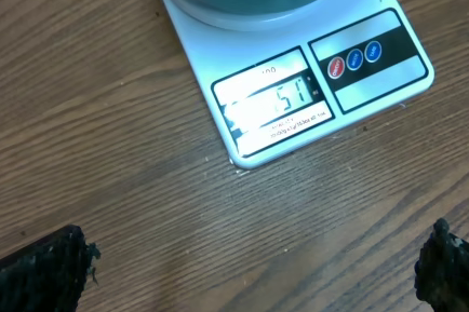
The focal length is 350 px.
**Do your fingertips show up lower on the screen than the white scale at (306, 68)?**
Yes.

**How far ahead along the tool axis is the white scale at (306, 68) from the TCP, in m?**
Approx. 0.16 m.

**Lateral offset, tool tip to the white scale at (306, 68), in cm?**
Right 3 cm.

